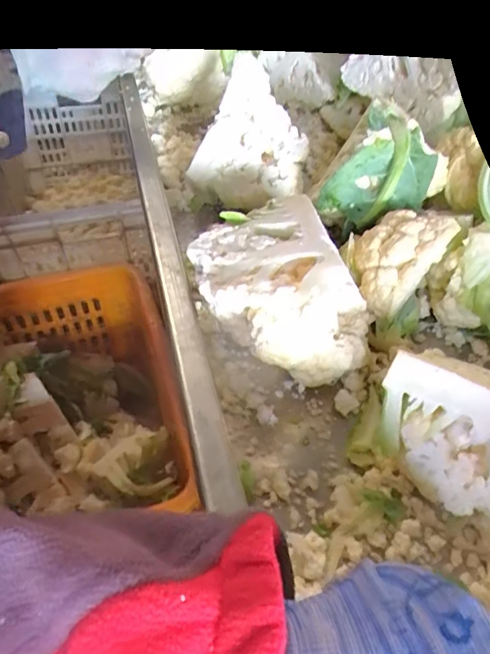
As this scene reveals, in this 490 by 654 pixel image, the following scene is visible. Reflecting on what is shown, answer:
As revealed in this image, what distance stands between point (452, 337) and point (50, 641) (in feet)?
1.14

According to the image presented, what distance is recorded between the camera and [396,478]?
1.002 ft

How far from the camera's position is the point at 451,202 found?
41.2cm

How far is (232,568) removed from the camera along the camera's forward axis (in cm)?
16.9

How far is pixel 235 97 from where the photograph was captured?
0.45 metres

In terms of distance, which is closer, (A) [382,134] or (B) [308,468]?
(B) [308,468]

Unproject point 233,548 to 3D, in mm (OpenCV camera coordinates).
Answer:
(-4, 82, 176)

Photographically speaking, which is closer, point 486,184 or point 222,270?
point 222,270

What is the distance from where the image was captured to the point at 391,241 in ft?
1.15

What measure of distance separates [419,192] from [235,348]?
0.20 m

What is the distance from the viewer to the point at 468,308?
37.2 centimetres

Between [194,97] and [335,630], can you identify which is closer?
[335,630]

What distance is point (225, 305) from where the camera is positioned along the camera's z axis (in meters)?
0.30

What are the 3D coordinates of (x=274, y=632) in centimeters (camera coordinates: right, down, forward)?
(0.9, 9.6, 15.0)

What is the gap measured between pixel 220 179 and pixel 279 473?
0.28 metres

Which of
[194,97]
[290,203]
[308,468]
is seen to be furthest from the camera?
[194,97]

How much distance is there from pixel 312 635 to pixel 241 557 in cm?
3.4

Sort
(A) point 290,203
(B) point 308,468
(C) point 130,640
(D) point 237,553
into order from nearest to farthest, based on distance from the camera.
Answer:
(C) point 130,640 < (D) point 237,553 < (B) point 308,468 < (A) point 290,203

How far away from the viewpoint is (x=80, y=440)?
1.965 feet

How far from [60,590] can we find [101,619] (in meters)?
0.02

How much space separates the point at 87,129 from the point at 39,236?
436 millimetres

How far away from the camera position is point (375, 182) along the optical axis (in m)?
0.39

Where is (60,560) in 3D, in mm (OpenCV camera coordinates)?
(-62, 78, 159)
